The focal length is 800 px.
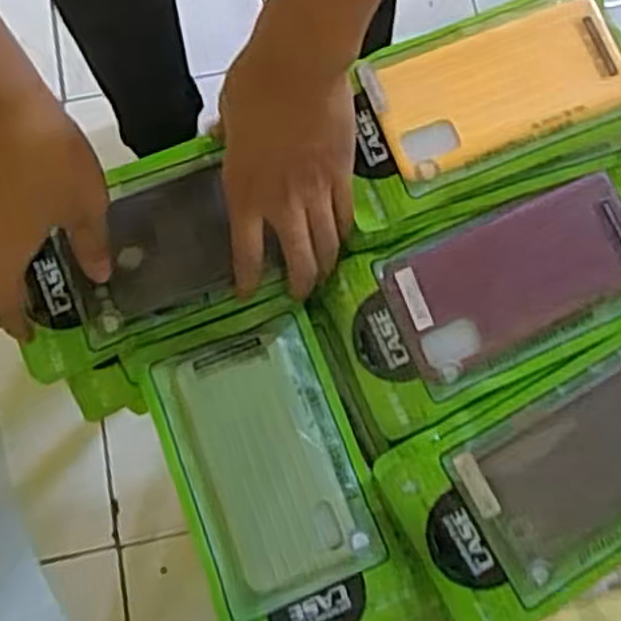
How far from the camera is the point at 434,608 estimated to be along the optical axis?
50.0cm

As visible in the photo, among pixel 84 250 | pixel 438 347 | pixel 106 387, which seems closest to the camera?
pixel 84 250

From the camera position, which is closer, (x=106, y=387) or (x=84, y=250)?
(x=84, y=250)

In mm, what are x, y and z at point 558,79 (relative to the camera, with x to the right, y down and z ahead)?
(159, -147, 493)

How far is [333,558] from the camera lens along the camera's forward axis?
0.49 metres

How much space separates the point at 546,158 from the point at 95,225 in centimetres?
27.5

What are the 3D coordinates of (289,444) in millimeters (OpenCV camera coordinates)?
(-12, 81, 505)

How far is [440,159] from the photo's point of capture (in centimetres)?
48.9

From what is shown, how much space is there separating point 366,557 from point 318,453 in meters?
0.07

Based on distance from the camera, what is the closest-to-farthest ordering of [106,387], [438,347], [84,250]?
1. [84,250]
2. [438,347]
3. [106,387]

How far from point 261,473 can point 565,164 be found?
27.5cm

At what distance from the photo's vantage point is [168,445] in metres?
0.51

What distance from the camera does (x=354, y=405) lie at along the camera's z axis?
1.712 feet

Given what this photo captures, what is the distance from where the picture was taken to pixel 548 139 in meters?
0.49

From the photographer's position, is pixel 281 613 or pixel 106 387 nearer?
pixel 281 613

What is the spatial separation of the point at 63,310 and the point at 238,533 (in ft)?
0.57

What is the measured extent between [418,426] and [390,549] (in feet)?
0.24

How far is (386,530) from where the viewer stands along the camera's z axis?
0.50 metres

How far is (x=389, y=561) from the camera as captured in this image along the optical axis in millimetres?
492

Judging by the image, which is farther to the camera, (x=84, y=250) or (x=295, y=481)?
(x=295, y=481)

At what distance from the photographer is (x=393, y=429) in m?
0.51

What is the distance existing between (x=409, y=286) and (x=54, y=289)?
22.1 cm

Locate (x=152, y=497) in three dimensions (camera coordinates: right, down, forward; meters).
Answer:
(-0.189, 0.225, 1.020)
